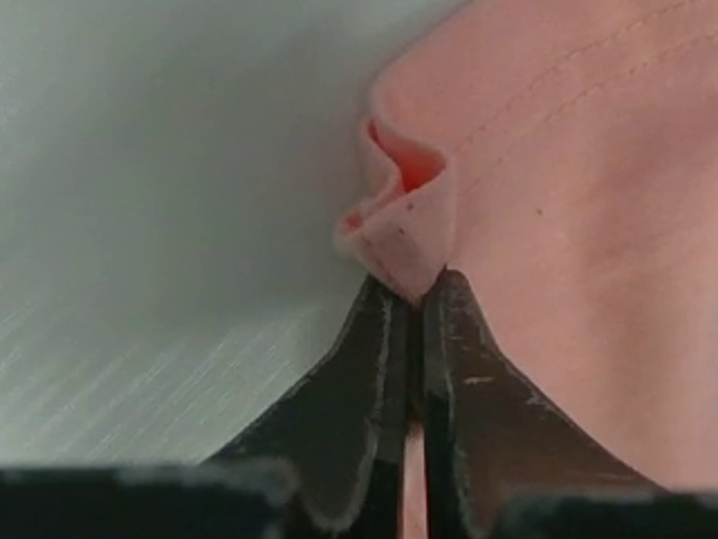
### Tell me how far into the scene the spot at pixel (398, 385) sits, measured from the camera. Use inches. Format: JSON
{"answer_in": 4.1}

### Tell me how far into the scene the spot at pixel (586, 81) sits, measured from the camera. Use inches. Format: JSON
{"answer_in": 6.2}

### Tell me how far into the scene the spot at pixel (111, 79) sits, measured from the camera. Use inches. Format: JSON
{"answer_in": 5.2}

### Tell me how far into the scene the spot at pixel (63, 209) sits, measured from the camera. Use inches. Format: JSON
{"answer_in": 5.4}

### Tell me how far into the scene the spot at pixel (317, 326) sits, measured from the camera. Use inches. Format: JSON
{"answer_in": 6.1}

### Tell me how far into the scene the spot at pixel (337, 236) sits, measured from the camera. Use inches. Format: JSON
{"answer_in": 5.8}

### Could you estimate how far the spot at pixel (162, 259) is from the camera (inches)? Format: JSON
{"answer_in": 5.6}

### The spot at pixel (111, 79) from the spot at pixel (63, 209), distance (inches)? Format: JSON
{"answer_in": 0.8}

